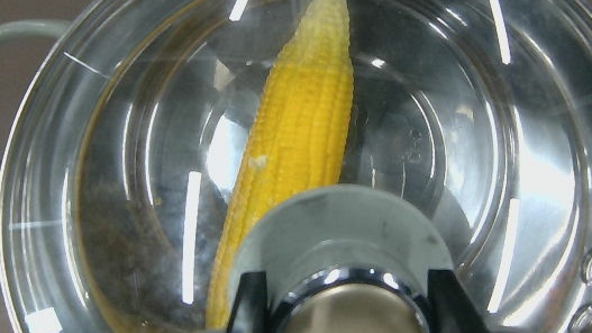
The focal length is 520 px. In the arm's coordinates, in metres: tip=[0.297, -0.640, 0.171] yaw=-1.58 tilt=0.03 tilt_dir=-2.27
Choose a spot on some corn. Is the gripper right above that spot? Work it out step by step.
Corn: pixel (299, 132)
Spot straight below the gripper: (346, 298)
Error right in the image ≈ -0.013 m
Error up in the image ≈ 0.039 m
Image right, in the arm's axes = (cos(yaw), sin(yaw)) = (cos(-1.58), sin(-1.58)) = (-0.009, -1.000)
Image up, in the arm's axes = (-sin(yaw), cos(yaw)) = (1.000, -0.009)
Move = error right × image right + error up × image up = -0.013 × (-0.009, -1.000) + 0.039 × (1.000, -0.009) = (0.039, 0.013) m
New position = tip + move = (0.297, -0.640) + (0.039, 0.013) = (0.336, -0.627) m
Distance to move = √(0.039² + 0.013²) = 0.041 m
Lined up (within 0.02 m)? 0.041 ≥ 0.02, so no
